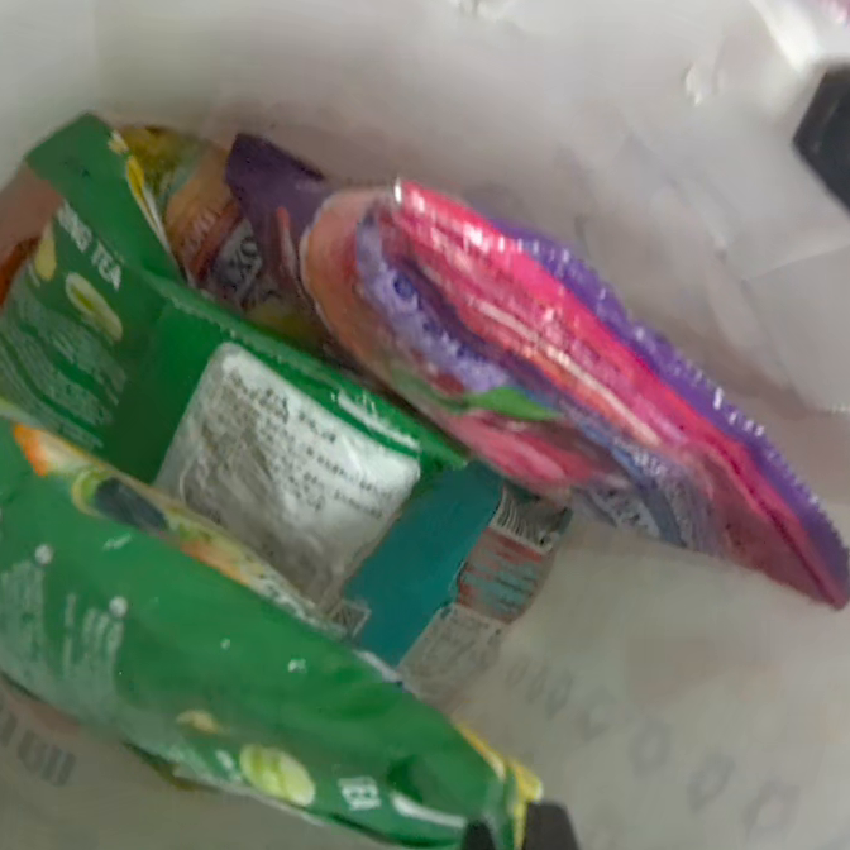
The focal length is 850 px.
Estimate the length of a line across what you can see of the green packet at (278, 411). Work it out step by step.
Real size ≈ 17.0 cm
Endpoints: (38, 239), (532, 592)
Size in pixels = √((532 - 38)² + (592 - 239)²) = 607 px
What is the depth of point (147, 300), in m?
0.211
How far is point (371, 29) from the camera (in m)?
0.173
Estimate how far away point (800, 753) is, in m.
0.182
